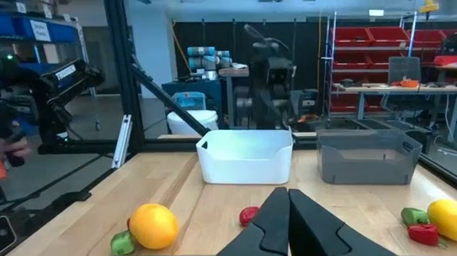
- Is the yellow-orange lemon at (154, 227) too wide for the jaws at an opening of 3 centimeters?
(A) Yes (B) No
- (A) Yes
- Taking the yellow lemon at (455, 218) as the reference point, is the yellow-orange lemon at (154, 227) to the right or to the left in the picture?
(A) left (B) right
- (A) left
